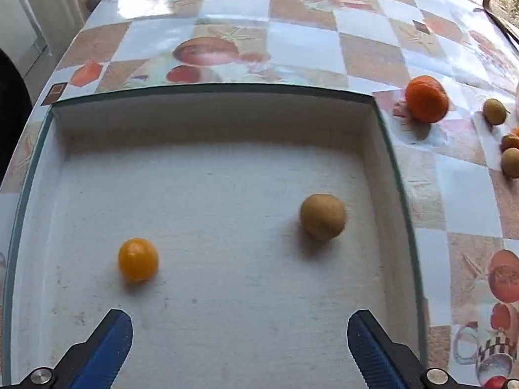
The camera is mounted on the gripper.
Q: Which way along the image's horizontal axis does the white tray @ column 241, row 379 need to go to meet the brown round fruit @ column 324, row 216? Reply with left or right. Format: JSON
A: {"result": "right"}
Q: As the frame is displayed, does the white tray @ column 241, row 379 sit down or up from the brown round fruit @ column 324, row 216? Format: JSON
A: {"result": "down"}
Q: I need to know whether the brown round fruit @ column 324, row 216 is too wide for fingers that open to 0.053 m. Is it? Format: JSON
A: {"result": false}
